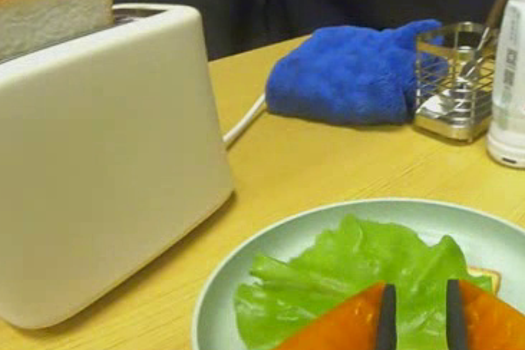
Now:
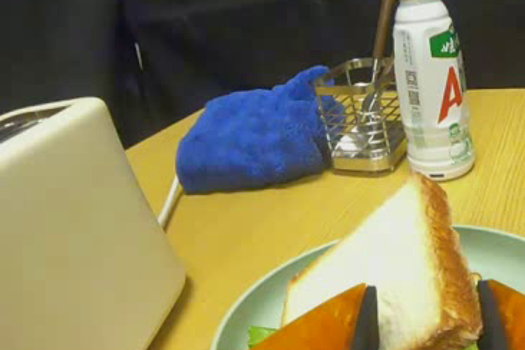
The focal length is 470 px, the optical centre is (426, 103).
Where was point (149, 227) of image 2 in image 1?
[212, 141]
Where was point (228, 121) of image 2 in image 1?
[329, 52]
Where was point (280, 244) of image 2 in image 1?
[332, 186]
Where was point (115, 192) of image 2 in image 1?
[187, 101]
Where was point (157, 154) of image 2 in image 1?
[251, 68]
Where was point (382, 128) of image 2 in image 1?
[472, 98]
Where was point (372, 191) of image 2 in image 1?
[441, 157]
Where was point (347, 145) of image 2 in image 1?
[434, 106]
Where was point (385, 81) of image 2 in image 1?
[488, 51]
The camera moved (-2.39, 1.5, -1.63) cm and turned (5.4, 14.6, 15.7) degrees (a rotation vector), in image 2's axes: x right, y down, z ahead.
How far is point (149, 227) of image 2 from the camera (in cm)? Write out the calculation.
Same point in image 1: (212, 141)
Lens distortion: too large to triangulate
Estimated depth ≈ 26.5 cm
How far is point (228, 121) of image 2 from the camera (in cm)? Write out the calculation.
Same point in image 1: (329, 52)
Lens distortion: too large to triangulate
Estimated depth ≈ 50.8 cm
